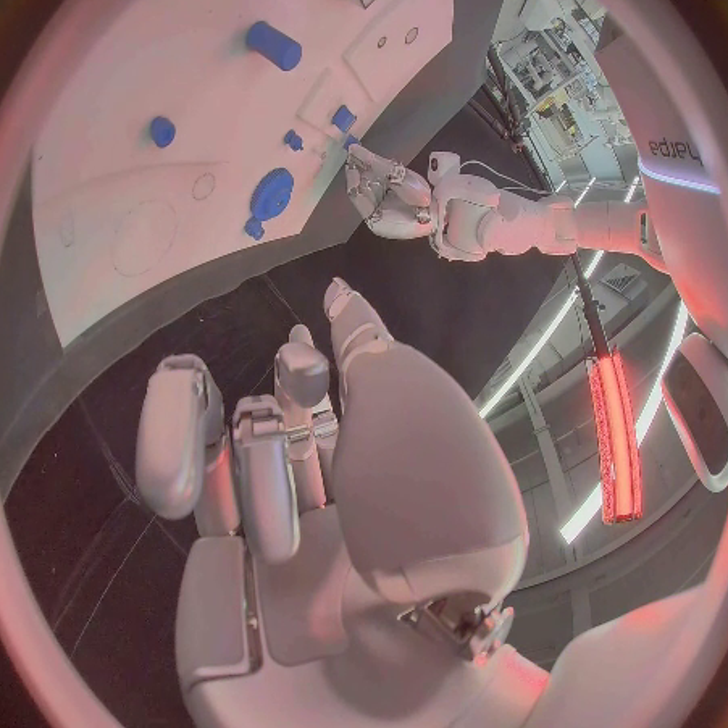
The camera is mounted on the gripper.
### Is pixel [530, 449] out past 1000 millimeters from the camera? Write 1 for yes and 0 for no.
1

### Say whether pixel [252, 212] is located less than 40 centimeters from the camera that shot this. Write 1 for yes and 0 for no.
1

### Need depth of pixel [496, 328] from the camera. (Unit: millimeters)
1202 millimeters

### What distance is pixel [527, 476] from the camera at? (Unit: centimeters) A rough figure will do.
220 centimeters

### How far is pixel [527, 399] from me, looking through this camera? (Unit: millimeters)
2282 millimeters

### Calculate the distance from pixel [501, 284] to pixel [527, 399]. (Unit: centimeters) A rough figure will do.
183 centimeters

